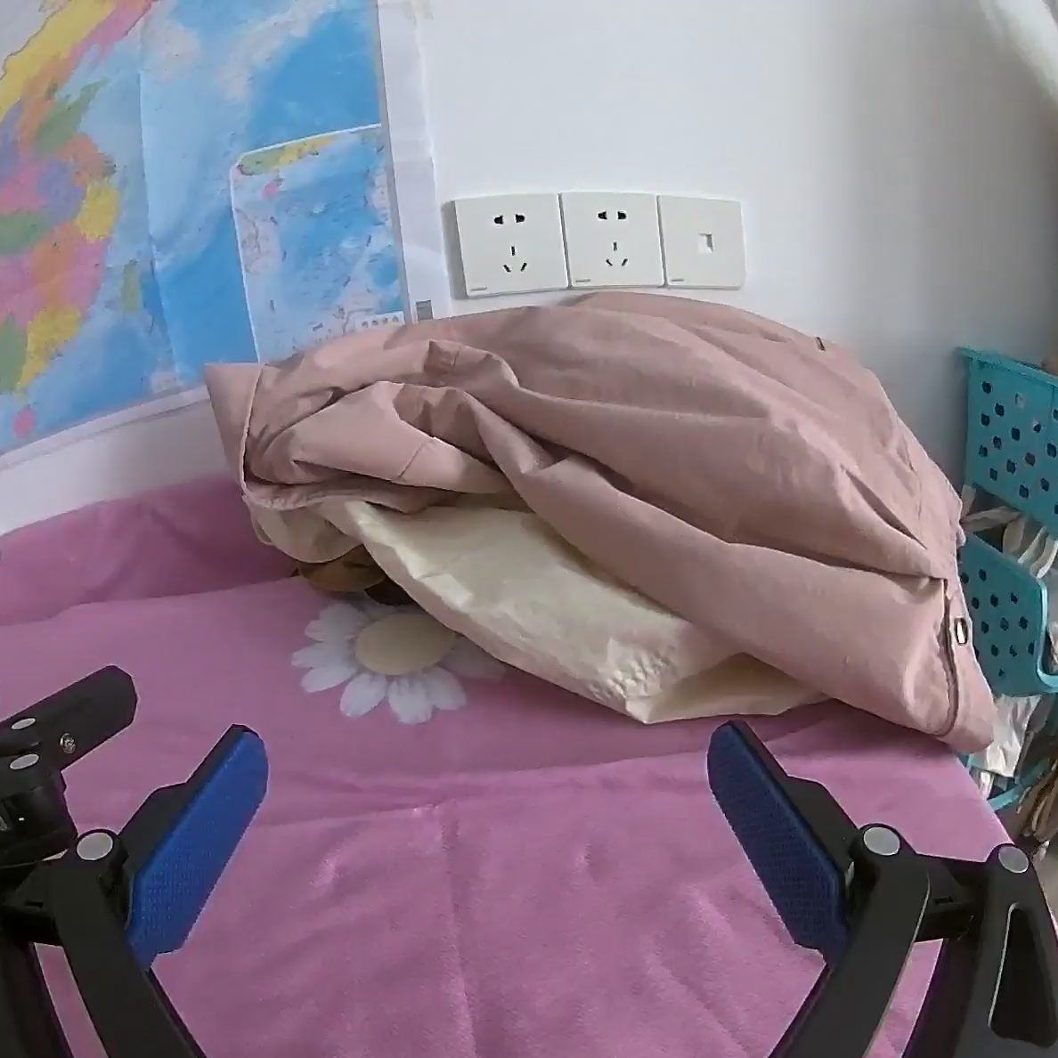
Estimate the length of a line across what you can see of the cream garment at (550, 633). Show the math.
True span ≈ 6.4 cm
Endpoints: (527, 672), (593, 565)
Apparent span = √((593 − 527)² + (672 − 565)²) = 126 px
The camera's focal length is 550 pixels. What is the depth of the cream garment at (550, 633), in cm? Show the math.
Depth = focal length × true span ÷ apparent span = 550 × 6.4 ÷ 126 = 27.9 cm
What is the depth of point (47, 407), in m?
0.408
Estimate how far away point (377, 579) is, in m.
0.368
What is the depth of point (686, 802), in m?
0.214
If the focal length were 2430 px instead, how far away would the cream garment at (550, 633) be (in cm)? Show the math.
Depth = focal length × true span ÷ apparent span = 2430 × 6.4 ÷ 126 = 123.4 cm
